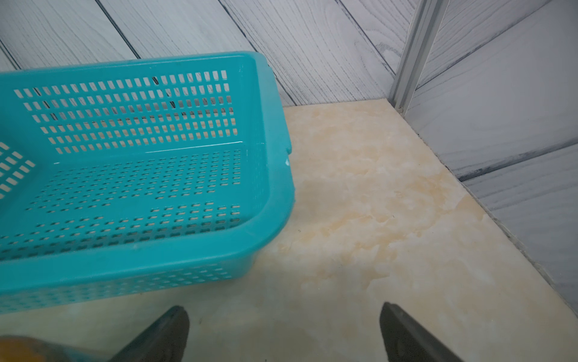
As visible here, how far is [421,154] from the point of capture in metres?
0.277

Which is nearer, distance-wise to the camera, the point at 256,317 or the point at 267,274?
the point at 256,317

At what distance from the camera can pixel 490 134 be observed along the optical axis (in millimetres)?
261

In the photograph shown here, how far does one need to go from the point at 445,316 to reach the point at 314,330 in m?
0.100

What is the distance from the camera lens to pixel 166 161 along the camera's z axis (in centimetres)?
27.9

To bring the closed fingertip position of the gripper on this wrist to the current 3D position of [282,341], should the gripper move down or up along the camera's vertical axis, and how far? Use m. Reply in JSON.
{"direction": "down", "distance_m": 0.049}

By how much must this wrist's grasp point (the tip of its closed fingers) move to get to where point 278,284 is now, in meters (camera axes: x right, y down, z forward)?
(-0.006, 0.021, 0.076)

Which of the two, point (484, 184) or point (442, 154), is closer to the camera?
point (484, 184)

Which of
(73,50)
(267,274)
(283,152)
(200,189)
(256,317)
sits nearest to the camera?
(283,152)

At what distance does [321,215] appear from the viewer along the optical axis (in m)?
0.216

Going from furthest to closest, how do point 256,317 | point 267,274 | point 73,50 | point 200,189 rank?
point 73,50, point 200,189, point 267,274, point 256,317

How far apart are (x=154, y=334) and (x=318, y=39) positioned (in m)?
0.382

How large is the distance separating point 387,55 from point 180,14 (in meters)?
0.328

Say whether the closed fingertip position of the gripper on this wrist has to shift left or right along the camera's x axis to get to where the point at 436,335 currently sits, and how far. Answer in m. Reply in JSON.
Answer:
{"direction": "right", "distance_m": 0.109}

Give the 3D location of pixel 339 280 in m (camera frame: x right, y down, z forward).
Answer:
(0.046, 0.069, 0.172)

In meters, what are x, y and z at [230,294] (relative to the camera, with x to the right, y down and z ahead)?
(-0.045, 0.078, 0.167)

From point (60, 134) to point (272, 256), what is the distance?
0.319 meters

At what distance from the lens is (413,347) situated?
0.069m

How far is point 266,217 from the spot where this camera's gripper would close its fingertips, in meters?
0.041

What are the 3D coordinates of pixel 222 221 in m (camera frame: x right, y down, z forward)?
(-0.065, 0.028, 0.210)

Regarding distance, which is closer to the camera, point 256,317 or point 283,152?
point 283,152

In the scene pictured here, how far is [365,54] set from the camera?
1.103 feet

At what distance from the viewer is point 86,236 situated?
20.5 centimetres

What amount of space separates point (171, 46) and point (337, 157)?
306 mm

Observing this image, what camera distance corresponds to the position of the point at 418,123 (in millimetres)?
359

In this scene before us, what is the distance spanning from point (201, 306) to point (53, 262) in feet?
0.326

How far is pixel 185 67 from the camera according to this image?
9.57 inches
